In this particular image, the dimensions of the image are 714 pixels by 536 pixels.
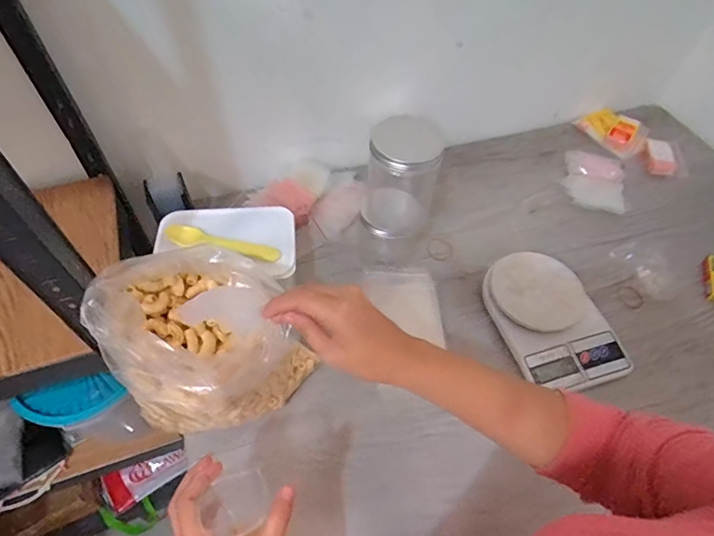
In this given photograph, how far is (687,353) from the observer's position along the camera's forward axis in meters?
0.651

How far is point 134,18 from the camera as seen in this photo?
22.98 inches

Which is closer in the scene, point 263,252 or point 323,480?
point 323,480

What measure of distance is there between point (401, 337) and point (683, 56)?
2.114ft

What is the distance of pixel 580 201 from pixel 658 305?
231 mm

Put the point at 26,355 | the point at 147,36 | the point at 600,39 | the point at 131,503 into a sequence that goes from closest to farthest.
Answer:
1. the point at 26,355
2. the point at 147,36
3. the point at 600,39
4. the point at 131,503

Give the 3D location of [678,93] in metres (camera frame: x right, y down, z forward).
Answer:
(0.567, -0.309, 0.784)

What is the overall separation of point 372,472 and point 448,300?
28.2 centimetres

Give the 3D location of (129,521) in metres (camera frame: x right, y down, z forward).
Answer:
(-0.566, 0.629, 1.103)

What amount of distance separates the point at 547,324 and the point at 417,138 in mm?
329

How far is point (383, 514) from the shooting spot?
526mm

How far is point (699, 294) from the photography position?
28.14 inches

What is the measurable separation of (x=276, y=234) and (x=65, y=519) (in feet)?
3.219

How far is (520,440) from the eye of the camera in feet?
1.190

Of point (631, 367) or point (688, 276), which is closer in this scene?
point (631, 367)

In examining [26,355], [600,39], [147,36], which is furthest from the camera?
[600,39]

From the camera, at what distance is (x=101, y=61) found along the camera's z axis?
1.946 feet

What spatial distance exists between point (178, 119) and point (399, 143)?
1.221 feet

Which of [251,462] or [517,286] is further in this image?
[517,286]

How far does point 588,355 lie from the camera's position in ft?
2.070

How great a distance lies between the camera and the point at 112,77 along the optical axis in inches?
24.20

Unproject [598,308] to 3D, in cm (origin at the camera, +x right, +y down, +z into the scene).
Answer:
(36.7, 6.1, 67.6)

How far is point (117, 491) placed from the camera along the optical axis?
42.90 inches
